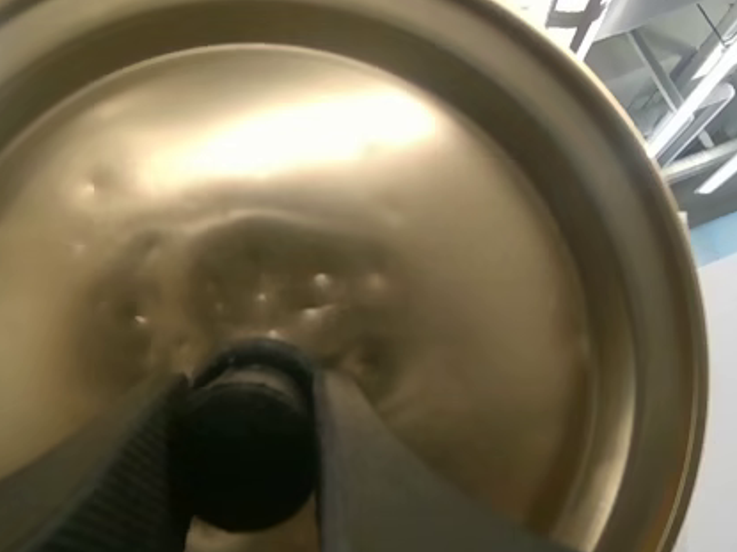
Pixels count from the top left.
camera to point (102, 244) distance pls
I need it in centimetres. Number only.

13.8

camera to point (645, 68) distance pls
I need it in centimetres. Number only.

467.4

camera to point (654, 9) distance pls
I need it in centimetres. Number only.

284.2

